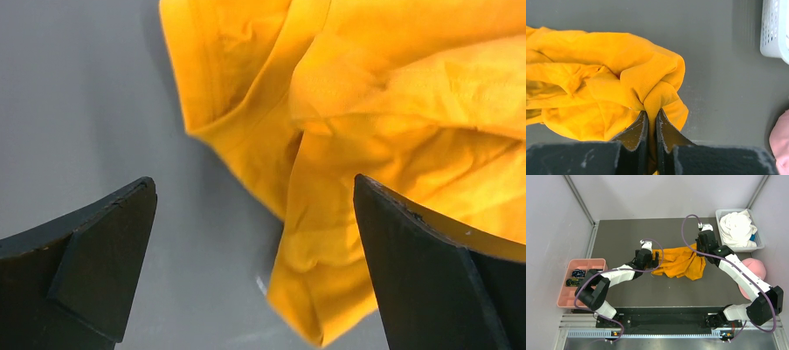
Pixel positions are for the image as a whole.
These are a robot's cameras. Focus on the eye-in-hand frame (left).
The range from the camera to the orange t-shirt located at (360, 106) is 16.2 centimetres.
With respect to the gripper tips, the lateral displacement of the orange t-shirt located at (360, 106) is 5.1 centimetres right.
